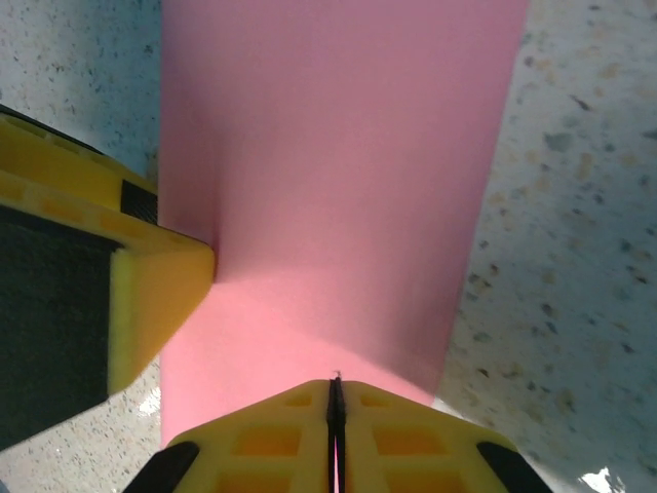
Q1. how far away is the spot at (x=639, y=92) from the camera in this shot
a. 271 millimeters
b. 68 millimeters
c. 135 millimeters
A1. b

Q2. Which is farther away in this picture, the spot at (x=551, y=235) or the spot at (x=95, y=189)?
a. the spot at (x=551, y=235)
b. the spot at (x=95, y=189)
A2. b

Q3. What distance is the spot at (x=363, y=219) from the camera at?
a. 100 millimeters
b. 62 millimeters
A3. a

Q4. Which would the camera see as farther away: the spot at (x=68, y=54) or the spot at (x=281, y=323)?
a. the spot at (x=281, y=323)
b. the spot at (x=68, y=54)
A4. b

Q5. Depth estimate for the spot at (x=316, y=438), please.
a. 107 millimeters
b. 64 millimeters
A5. b

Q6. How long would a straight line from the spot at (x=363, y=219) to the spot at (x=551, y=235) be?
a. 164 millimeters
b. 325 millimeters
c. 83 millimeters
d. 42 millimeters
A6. d

